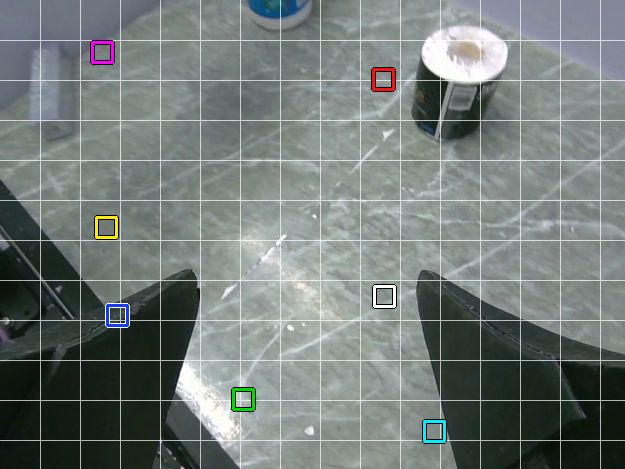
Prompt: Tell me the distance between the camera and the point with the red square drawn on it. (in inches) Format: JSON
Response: {"answer_in": 22.8}

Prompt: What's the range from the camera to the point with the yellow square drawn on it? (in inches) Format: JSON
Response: {"answer_in": 19.9}

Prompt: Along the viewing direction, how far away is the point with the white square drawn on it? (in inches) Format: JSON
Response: {"answer_in": 17.4}

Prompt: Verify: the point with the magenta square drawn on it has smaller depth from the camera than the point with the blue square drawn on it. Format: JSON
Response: {"answer": false}

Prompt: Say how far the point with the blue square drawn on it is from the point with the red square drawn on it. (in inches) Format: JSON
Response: {"answer_in": 22.2}

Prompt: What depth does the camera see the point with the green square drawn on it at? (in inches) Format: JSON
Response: {"answer_in": 16.0}

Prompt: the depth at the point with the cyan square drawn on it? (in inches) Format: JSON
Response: {"answer_in": 15.0}

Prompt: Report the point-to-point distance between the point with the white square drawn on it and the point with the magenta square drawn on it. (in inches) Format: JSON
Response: {"answer_in": 24.5}

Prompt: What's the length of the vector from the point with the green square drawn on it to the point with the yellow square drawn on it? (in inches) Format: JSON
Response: {"answer_in": 11.4}

